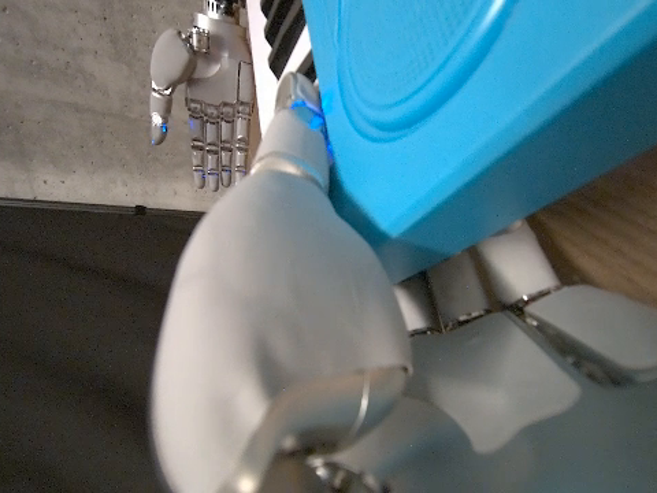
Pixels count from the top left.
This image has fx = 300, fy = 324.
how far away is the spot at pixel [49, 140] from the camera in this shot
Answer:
81.9 centimeters.
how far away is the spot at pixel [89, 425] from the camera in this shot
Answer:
48.7 centimeters.
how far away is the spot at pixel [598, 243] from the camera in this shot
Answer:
11.5 centimeters.
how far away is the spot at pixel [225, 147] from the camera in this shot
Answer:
46.2 centimeters.
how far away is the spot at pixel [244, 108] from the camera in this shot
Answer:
44.4 centimeters.
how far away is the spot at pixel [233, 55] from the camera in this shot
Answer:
42.0 centimeters.
